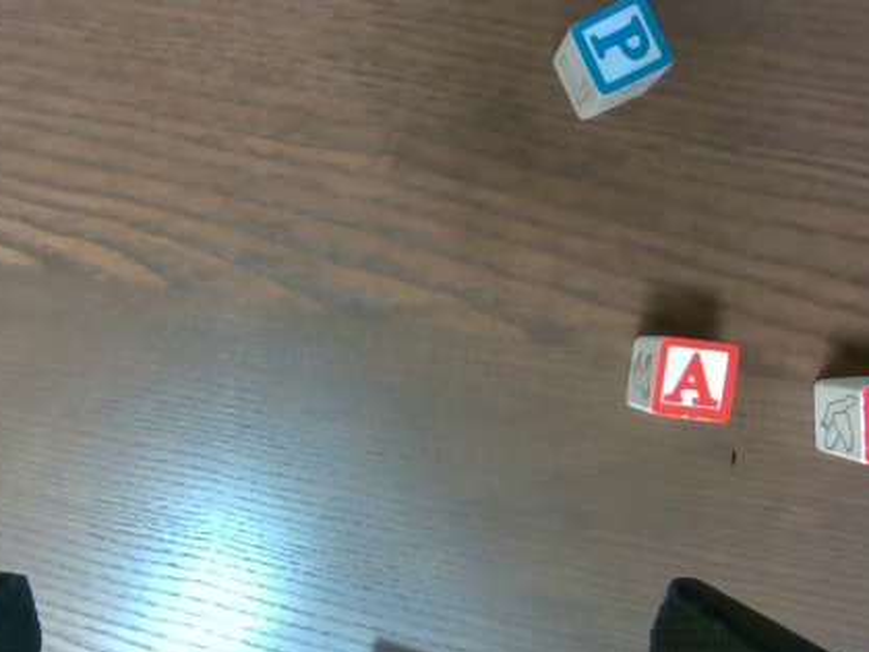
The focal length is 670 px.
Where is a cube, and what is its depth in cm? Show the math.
Position in the image: (685, 369)
Endpoints: (678, 416), (687, 340)
Apparent span = sqrt((687 - 678)**2 + (416 - 340)**2) = 77 px
Real span ~ 2.9 cm
Depth = focal length * real span / apparent span = 670 * 2.9 / 77 = 25.2 cm
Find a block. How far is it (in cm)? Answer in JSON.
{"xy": [615, 54], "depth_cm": 24.8}
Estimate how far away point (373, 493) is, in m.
0.299
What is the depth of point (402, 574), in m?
0.300
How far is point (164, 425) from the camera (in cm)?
30.6
